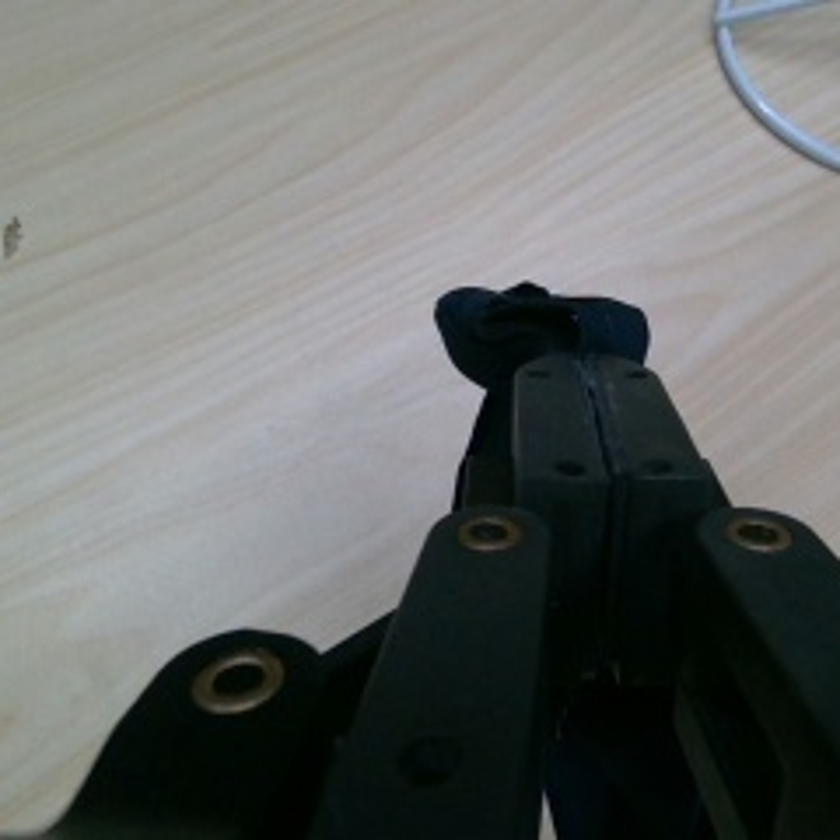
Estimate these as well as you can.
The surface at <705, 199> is 0.000 metres above the table.
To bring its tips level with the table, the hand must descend 0.114 metres.
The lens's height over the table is 0.218 metres.
